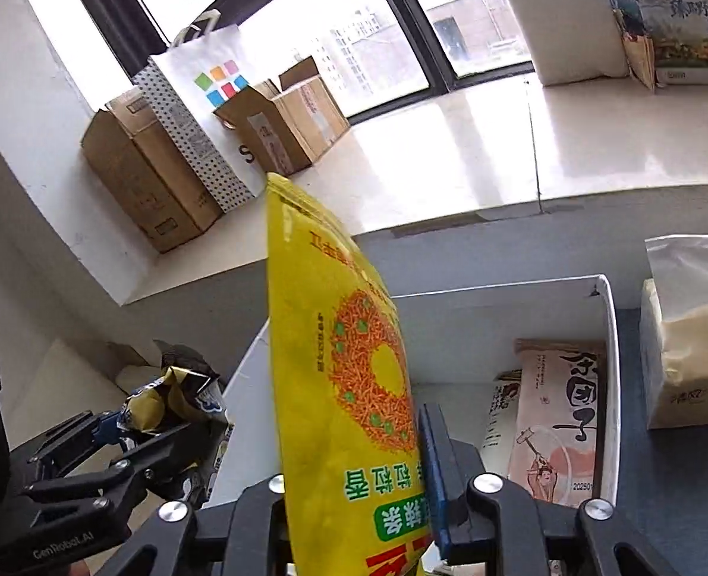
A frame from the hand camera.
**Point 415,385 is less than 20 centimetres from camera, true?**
No

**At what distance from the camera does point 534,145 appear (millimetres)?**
339 millimetres

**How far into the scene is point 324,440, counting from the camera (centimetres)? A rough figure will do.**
7 centimetres

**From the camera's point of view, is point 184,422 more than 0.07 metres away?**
Yes

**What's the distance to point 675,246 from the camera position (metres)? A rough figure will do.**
0.16 metres

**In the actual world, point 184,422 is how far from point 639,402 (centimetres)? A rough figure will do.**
32 centimetres

